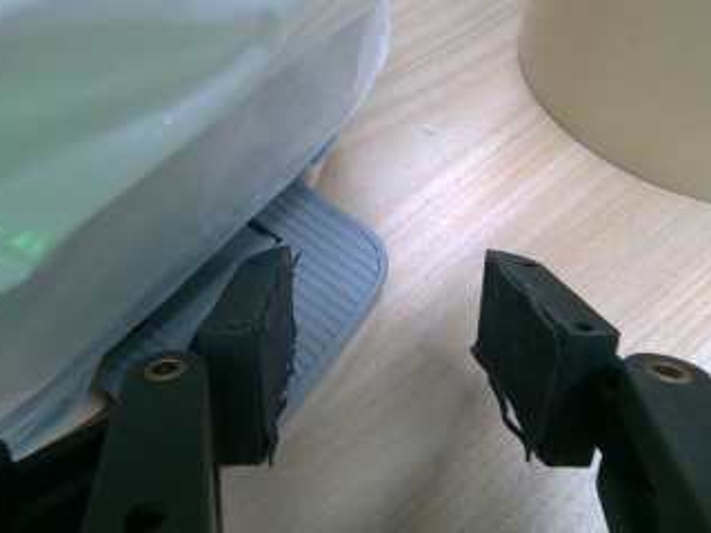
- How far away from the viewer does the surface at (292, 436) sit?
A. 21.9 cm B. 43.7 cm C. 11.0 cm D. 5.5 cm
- C
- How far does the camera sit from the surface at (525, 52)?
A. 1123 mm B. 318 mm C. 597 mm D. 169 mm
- D
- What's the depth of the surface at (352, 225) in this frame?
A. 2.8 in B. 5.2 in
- B
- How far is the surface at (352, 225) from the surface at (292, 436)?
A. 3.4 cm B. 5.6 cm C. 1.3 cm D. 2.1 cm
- B
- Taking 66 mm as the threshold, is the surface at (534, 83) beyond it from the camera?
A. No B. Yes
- B
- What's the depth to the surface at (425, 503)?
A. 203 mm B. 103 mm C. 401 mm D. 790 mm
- B
